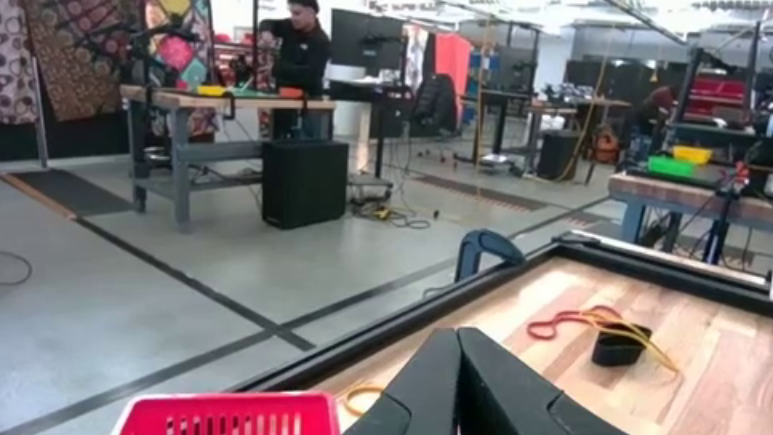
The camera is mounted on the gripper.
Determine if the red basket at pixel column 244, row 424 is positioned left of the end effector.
Yes.
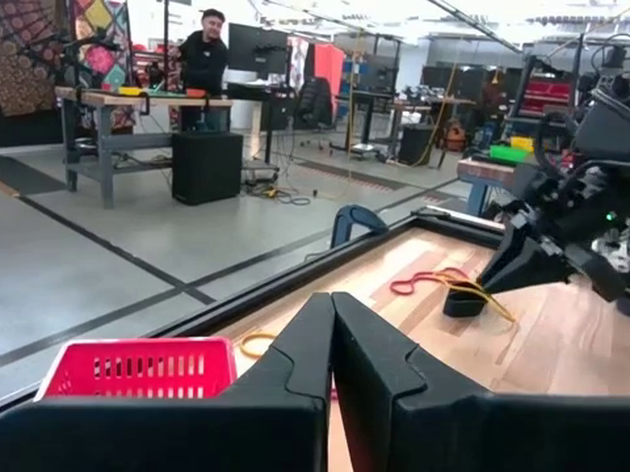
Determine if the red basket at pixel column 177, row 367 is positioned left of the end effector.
Yes.
